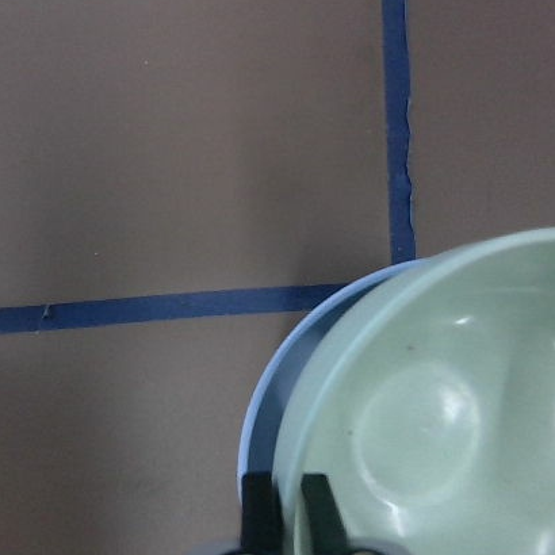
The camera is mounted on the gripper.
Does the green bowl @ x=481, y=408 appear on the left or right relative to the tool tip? Right
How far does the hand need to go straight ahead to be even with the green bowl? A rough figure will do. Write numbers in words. Three centimetres
